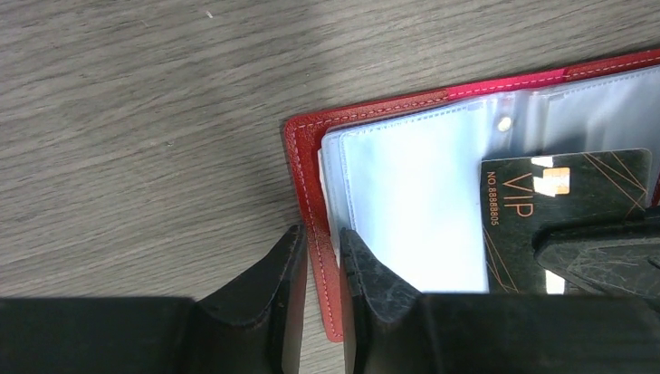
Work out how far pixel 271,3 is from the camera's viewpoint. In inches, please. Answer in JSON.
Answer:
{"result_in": 4.6}
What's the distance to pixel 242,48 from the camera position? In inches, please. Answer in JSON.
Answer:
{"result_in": 4.7}
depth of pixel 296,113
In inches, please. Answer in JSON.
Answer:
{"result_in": 5.2}
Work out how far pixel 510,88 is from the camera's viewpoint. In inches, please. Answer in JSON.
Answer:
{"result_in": 5.5}
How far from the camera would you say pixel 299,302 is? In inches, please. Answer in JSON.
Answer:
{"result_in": 4.7}
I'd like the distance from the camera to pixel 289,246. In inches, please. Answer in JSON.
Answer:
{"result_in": 4.8}
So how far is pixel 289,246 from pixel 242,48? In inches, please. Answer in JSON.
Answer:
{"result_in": 2.5}
